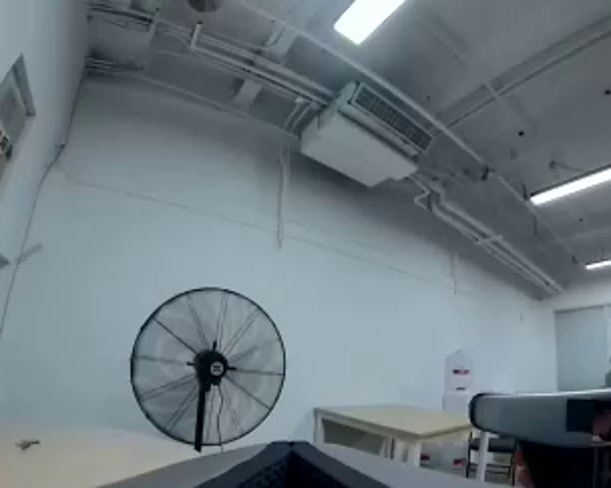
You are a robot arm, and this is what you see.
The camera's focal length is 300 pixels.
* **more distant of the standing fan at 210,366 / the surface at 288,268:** the surface at 288,268
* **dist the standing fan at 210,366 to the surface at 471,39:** 3.07 metres
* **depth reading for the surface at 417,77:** 2.59 metres
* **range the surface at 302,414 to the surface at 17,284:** 2.27 metres
